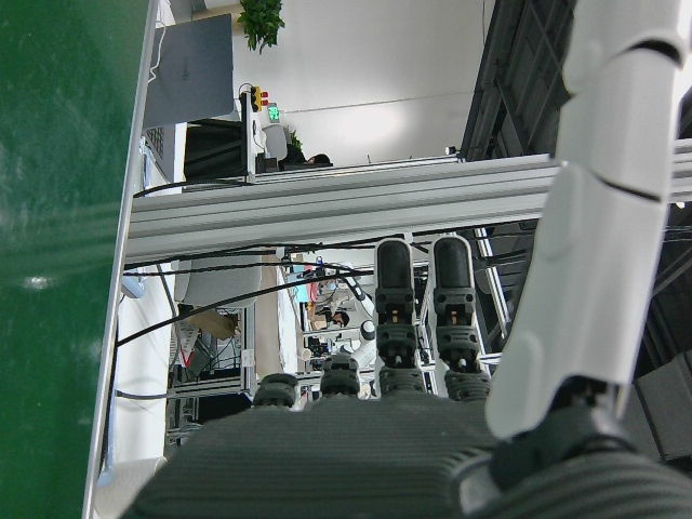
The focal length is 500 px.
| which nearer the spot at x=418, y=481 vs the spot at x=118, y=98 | spot at x=418, y=481 |
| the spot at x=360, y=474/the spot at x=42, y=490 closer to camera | spot at x=360, y=474 |
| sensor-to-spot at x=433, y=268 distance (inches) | 9.2 |
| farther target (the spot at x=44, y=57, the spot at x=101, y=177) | spot at x=101, y=177 |
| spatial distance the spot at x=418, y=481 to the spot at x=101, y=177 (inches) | 11.6 |
